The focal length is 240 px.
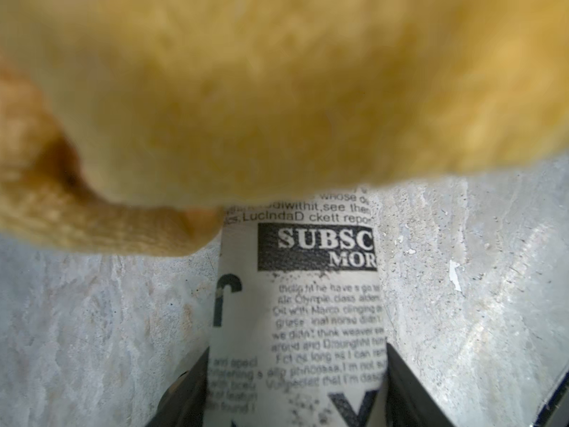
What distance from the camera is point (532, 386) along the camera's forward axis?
0.509 feet

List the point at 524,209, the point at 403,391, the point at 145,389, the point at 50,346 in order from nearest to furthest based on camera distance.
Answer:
the point at 403,391
the point at 524,209
the point at 145,389
the point at 50,346

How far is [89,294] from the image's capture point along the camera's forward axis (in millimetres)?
343

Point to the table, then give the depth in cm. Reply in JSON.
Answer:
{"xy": [72, 333], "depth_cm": 34.5}

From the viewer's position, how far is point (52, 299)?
1.217 feet

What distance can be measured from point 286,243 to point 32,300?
50.2cm

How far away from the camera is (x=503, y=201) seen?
178 millimetres

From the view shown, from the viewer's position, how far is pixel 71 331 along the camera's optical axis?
346 mm

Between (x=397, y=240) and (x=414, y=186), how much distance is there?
0.155 ft

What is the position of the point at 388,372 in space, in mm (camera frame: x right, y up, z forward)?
(37, -53, 82)

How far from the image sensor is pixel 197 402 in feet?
0.255

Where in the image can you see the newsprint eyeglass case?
(301, 296)

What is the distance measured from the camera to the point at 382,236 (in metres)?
0.207

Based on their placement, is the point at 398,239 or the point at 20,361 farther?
the point at 20,361

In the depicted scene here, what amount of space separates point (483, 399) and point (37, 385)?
1.779ft

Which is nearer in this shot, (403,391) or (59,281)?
(403,391)

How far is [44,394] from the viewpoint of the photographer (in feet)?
1.140

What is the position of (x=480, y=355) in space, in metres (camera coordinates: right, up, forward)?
(0.147, -0.099, 0.168)
